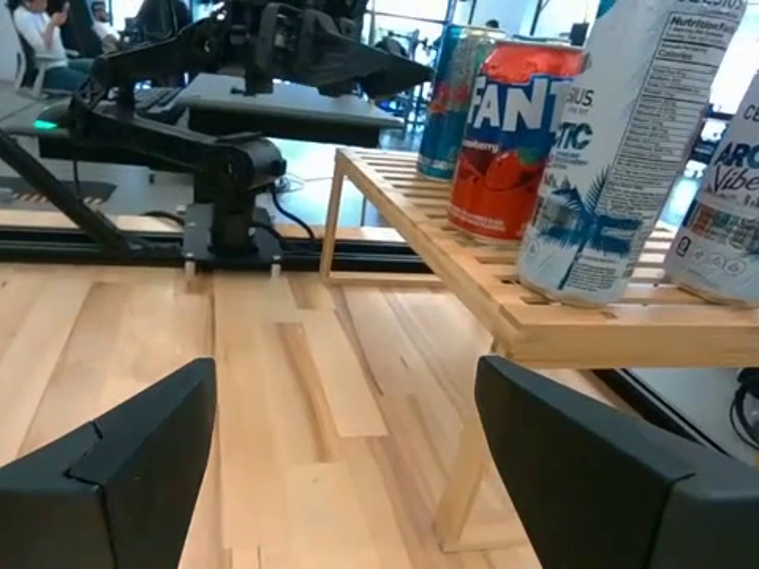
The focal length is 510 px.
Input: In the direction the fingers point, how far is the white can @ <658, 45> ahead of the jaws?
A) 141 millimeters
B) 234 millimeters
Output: A) 141 millimeters
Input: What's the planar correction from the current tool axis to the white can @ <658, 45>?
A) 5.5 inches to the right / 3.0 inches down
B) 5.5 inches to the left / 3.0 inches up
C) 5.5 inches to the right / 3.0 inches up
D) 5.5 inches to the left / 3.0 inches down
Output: C) 5.5 inches to the right / 3.0 inches up
